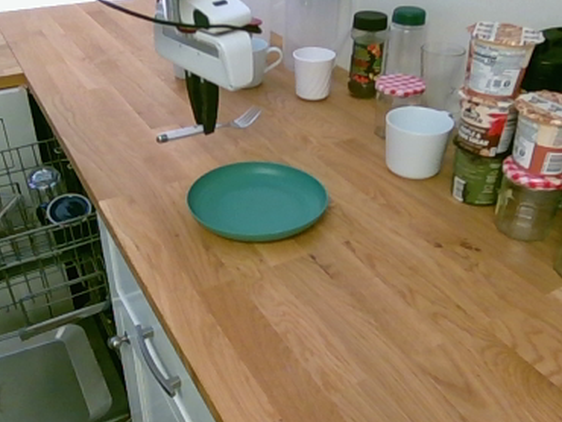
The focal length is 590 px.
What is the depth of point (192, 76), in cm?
87.4
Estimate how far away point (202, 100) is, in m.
0.88
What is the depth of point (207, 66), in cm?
81.5
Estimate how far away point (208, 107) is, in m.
0.88
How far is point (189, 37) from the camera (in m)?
0.83
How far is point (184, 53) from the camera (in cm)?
85.2
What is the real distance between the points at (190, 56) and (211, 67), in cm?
5.3
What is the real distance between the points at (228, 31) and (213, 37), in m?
0.02
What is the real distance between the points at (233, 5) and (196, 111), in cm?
18.6
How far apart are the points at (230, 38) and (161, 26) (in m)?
0.16
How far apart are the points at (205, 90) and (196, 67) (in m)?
0.04
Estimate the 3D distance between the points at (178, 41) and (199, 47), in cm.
5.3
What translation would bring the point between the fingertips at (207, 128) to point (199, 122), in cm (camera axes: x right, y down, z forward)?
-1.1, -0.8, -1.0
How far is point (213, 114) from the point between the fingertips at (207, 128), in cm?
3.0
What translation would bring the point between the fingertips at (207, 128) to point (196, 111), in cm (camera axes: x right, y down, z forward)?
-1.5, -2.3, -1.7
